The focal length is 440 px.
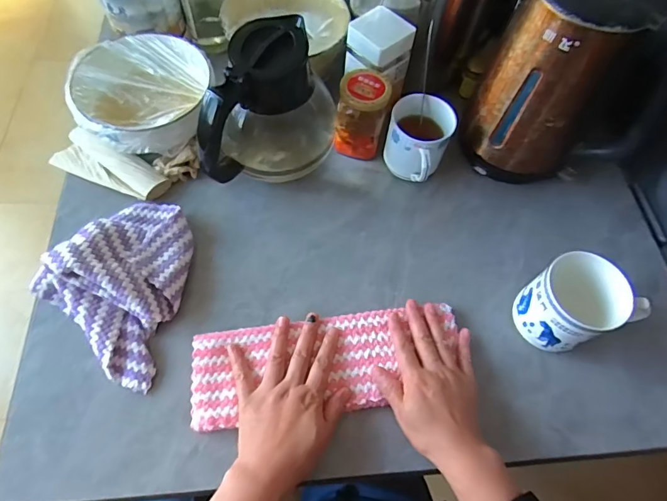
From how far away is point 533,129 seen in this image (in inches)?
20.97

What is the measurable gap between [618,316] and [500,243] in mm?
173

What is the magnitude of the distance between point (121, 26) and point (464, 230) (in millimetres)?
557

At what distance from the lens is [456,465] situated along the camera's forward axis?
1.312 ft

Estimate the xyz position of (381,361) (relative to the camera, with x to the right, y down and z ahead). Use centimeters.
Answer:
(5.2, 12.2, 48.1)

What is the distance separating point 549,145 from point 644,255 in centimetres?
18.6

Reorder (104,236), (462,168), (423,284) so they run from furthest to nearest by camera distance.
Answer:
(462,168), (423,284), (104,236)

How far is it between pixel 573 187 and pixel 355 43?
1.169ft

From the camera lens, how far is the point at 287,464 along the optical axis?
394mm

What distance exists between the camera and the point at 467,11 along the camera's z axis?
584 mm

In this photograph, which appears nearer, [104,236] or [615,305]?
[615,305]

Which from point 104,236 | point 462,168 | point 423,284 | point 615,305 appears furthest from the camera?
point 462,168

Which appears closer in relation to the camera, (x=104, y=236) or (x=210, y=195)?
(x=104, y=236)

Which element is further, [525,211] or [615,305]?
[525,211]

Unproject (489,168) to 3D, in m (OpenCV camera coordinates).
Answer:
(0.214, -0.112, 0.601)

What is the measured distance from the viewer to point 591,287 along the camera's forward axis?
445 mm

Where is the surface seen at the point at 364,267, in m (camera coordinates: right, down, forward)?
(0.039, 0.021, 0.544)

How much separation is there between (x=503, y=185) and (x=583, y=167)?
10.8 centimetres

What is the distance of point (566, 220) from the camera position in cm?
58.8

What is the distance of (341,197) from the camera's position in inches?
23.24

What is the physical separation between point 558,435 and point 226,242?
1.418ft

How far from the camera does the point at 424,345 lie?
1.560 feet

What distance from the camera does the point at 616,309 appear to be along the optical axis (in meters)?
0.432
